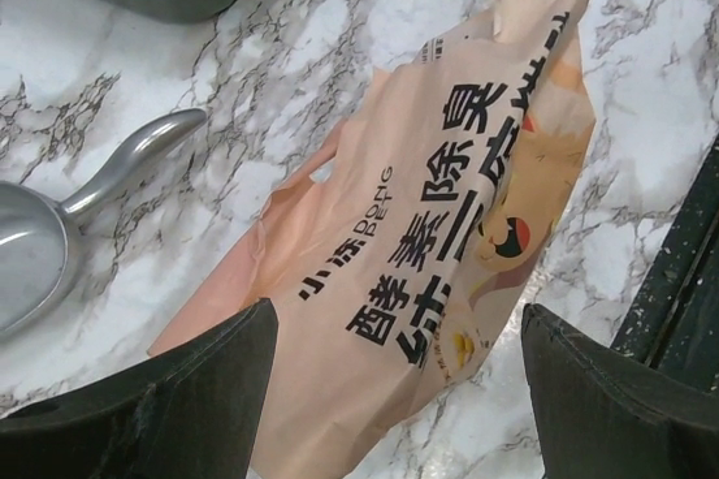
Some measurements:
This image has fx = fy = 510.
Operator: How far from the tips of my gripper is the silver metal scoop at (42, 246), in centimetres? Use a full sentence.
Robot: From the fingertips, the distance to the silver metal scoop at (42, 246) comes to 27 cm.
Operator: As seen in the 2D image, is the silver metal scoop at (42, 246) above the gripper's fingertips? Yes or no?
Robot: Yes.
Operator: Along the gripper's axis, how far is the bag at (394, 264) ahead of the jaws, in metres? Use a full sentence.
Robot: The remaining forward travel before the fingers are even with the bag at (394, 264) is 0.03 m.
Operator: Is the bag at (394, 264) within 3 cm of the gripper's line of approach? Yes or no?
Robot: yes
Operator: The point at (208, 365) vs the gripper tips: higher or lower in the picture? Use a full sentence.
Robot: The point at (208, 365) is lower in the picture.
